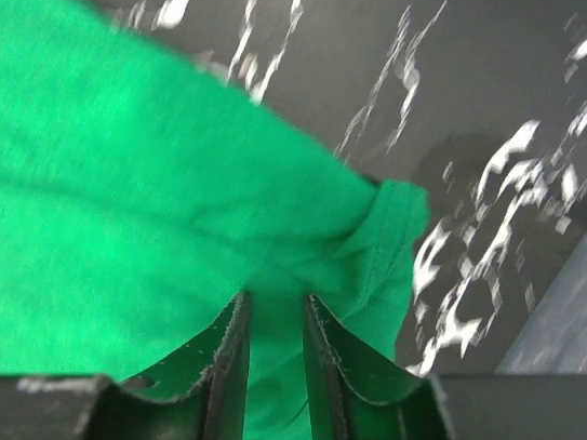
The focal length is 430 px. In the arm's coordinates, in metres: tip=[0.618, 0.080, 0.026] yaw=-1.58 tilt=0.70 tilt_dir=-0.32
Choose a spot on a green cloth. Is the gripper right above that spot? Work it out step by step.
Green cloth: pixel (114, 191)
Where the gripper would land: (273, 300)
Offset right in the image ≈ -0.050 m
Offset up in the image ≈ 0.041 m
Image right, in the arm's axes = (cos(yaw), sin(yaw)) = (cos(-1.58), sin(-1.58)) = (-0.009, -1.000)
Image up, in the arm's axes = (-sin(yaw), cos(yaw)) = (1.000, -0.009)
Move = offset right × image right + offset up × image up = -0.050 × (-0.009, -1.000) + 0.041 × (1.000, -0.009) = (0.041, 0.050) m
Target = tip + move = (0.618, 0.080) + (0.041, 0.050) = (0.659, 0.130) m
Length of the move = √(0.041² + 0.050²) = 0.065 m
Lined up (within 0.02 m)? 0.065 ≥ 0.02, so no
